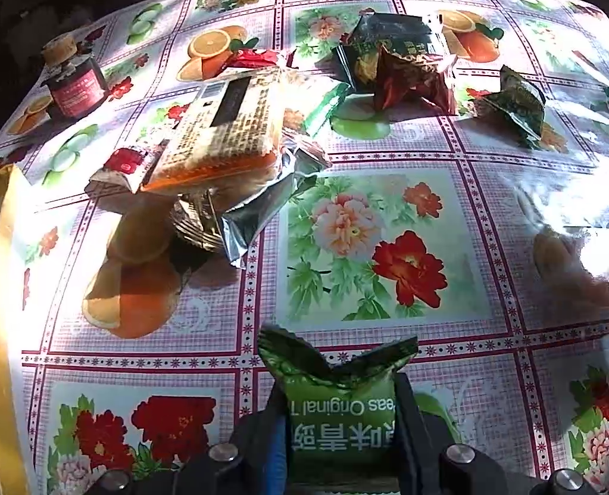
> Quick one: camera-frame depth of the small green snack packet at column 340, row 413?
It's roughly 88 mm from the lens.
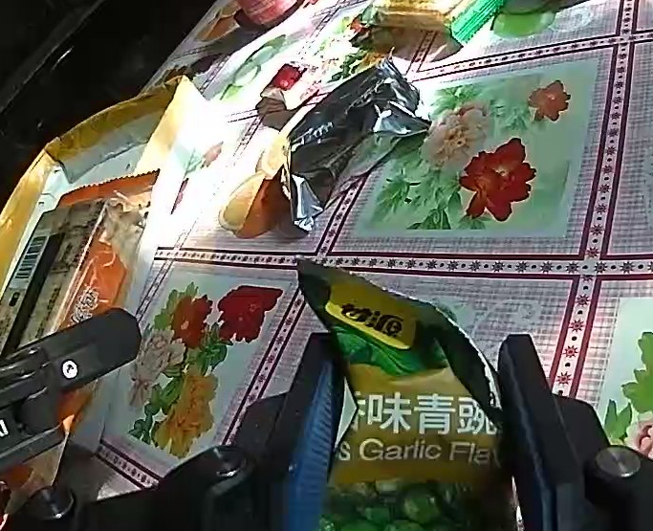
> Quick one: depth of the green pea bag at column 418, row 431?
It's roughly 107 mm from the lens.
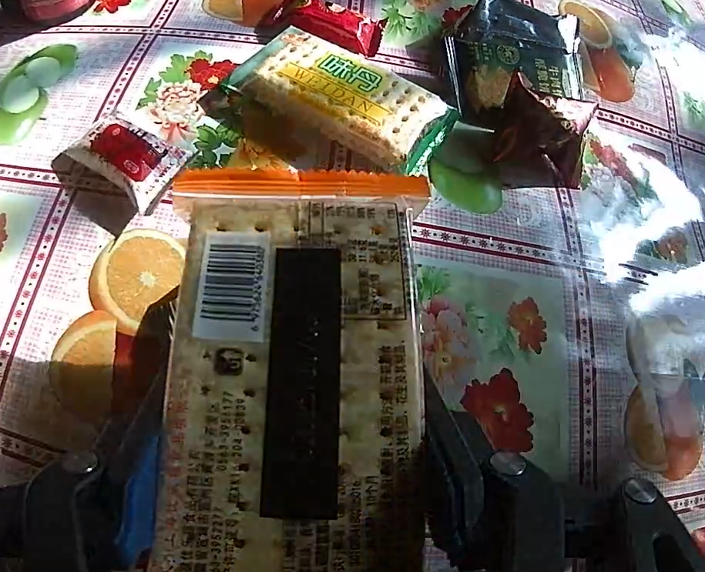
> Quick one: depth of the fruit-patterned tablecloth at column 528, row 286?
It's roughly 207 mm from the lens.
